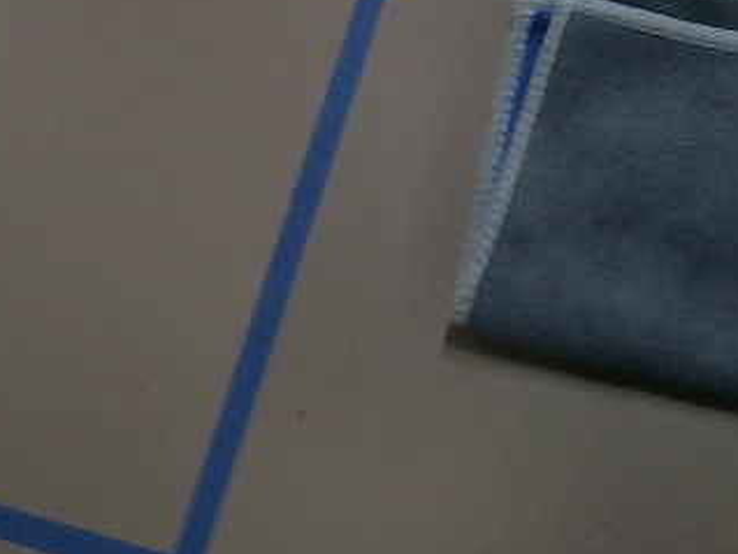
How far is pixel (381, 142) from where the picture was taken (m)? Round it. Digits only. 0.36
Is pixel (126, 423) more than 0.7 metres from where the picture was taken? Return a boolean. False
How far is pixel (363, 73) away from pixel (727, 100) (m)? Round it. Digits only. 0.12
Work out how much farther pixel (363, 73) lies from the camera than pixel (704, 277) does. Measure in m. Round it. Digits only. 0.05
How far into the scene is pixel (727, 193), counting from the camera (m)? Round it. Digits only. 0.33
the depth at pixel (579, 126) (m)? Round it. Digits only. 0.34
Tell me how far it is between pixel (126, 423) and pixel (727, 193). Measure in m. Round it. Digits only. 0.20
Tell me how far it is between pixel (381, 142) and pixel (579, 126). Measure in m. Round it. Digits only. 0.07
